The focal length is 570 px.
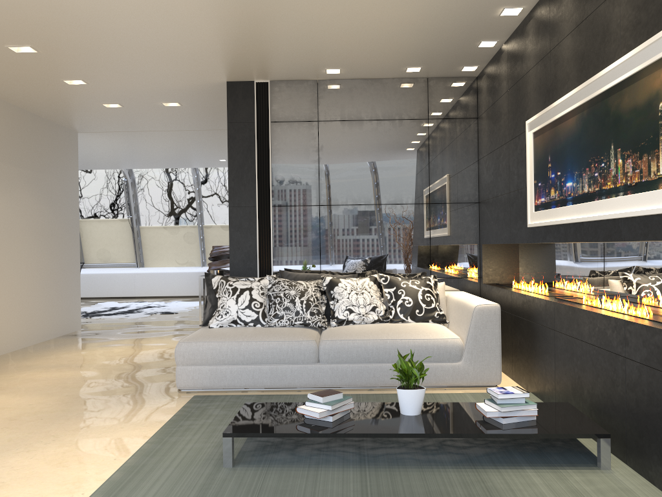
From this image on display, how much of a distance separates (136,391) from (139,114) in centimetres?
406

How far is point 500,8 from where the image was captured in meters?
4.25

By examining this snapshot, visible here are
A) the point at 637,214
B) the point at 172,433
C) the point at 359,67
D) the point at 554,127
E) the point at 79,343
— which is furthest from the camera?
the point at 79,343

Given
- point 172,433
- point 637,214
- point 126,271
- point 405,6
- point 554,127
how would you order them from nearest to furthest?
1. point 637,214
2. point 172,433
3. point 554,127
4. point 405,6
5. point 126,271

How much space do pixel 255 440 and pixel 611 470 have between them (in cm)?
194

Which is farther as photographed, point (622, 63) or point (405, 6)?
point (405, 6)

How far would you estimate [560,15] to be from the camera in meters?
3.73

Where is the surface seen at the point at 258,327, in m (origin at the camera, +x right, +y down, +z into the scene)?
(-0.64, 0.70, 5.08)

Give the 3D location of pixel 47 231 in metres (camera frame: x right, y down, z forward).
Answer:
(-3.72, -0.22, 7.53)

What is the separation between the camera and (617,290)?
347cm

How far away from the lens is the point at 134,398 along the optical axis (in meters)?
4.48

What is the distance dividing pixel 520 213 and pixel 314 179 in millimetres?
2213

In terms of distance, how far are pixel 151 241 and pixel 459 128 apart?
389 inches

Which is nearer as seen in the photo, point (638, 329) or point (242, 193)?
point (638, 329)

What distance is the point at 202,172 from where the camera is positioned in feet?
44.1

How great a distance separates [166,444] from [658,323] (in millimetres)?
2735

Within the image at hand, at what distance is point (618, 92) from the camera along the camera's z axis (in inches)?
117

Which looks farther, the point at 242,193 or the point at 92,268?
the point at 92,268

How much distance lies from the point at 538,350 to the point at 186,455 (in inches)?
102

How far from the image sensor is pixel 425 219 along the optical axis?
596cm

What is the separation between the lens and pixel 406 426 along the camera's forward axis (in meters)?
3.06

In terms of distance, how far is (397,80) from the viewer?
19.5ft

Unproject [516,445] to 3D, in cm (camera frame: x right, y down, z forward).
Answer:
(106, 112, 326)
